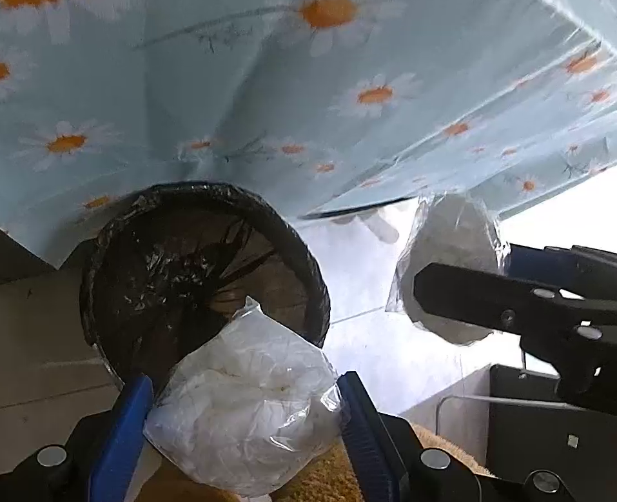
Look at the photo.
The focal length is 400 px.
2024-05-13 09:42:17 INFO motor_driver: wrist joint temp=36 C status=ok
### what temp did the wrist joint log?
36 c

### Give me the depth of the light blue daisy cloth located at (220, 17). Use m. Just the number.
0.127

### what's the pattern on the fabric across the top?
white daisies with orange centers

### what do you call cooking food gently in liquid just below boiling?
simmering

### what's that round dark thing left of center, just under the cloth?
it's an open bin lined with a black plastic bag.

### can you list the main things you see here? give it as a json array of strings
["flowered cloth", "bin with a black liner", "clear plastic bundles", "gripper fingers", "tiled floor"]

